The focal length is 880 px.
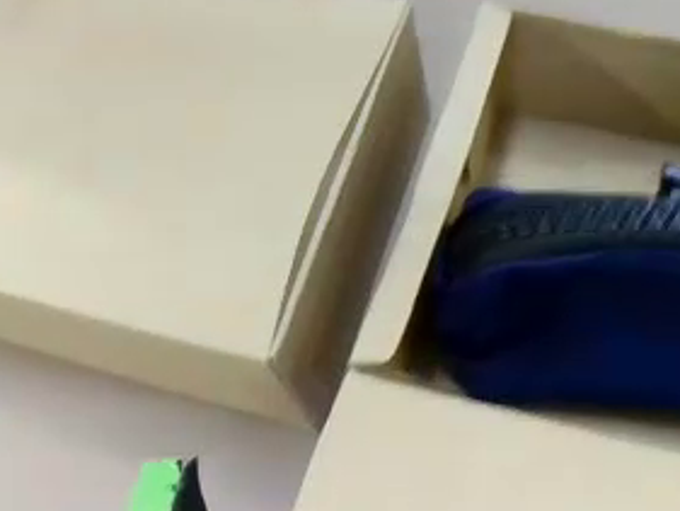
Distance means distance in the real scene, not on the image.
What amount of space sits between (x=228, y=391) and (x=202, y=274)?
0.201 ft

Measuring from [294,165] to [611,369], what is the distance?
146 mm

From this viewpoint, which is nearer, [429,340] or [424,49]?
[429,340]

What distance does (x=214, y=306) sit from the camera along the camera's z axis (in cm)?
31.8

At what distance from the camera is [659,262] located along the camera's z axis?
0.285m

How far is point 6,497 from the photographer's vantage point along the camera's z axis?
0.392 meters

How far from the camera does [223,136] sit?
0.352 metres

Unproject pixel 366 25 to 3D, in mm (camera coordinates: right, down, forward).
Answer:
(11, -99, 371)

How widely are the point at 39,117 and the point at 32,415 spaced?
0.144 meters

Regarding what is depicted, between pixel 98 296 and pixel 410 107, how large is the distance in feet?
0.561

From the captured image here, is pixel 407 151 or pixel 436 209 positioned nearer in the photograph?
pixel 436 209

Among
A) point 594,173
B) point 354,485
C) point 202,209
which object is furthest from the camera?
point 594,173

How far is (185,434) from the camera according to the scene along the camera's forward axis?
0.390 metres

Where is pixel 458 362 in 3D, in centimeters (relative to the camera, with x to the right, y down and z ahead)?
(4.8, 4.3, 35.2)

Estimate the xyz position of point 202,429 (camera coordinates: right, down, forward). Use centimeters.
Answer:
(-6.3, 7.9, 39.0)

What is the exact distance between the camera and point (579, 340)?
32.1 cm

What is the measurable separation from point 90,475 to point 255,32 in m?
0.215

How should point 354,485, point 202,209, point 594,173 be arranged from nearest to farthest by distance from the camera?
point 354,485 < point 202,209 < point 594,173

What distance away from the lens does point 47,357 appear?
422mm

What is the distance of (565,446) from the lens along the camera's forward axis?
0.272 meters

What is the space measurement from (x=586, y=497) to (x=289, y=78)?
0.205 m

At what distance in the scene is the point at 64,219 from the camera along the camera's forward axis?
0.349 metres

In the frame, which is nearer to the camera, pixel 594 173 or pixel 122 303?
pixel 122 303
